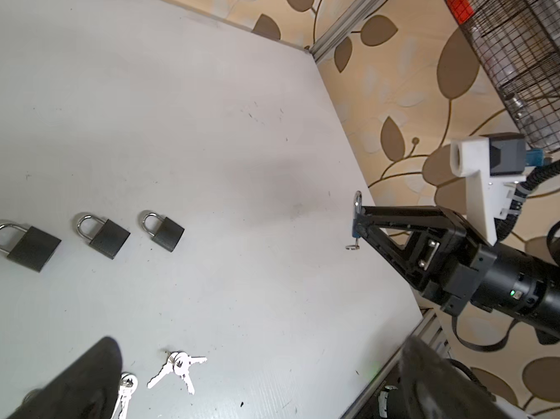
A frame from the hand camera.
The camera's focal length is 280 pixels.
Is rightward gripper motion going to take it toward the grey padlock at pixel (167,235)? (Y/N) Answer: N
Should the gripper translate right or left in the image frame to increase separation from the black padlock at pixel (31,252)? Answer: right
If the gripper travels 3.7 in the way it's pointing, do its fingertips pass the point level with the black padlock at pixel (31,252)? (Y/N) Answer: N
